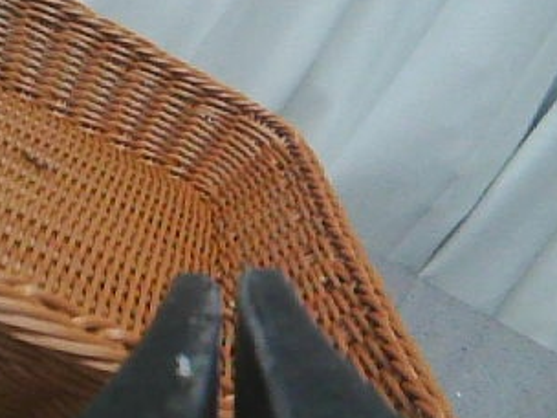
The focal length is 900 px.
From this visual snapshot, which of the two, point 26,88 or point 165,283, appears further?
point 26,88

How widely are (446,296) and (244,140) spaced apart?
262mm

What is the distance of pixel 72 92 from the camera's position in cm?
48.9

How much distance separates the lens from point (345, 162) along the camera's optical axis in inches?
25.97

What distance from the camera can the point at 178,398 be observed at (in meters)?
0.081

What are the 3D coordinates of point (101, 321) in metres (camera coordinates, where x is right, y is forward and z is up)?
(-0.041, 0.210, -0.026)

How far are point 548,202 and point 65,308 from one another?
0.558m

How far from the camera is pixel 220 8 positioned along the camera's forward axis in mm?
601

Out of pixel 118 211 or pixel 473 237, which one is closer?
pixel 118 211

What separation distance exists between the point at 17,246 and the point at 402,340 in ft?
0.482

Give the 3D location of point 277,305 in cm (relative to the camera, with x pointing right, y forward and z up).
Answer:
(0.0, 10.2, -1.1)

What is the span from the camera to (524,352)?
0.701 metres

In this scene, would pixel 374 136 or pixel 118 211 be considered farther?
pixel 374 136

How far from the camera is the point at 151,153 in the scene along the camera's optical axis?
507 mm

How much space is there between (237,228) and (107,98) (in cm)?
10.7

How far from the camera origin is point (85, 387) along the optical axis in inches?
8.30

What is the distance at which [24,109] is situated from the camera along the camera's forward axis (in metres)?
0.463

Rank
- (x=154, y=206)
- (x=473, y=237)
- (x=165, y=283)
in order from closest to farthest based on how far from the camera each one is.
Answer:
1. (x=165, y=283)
2. (x=154, y=206)
3. (x=473, y=237)

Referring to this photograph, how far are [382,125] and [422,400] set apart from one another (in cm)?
37.1

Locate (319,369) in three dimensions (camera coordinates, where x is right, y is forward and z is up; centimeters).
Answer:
(0.4, 8.7, -1.5)

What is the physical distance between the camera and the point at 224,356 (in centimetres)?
28.2

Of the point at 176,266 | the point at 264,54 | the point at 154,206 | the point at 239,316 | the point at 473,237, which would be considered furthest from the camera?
the point at 473,237

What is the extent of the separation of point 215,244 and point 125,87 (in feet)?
0.353
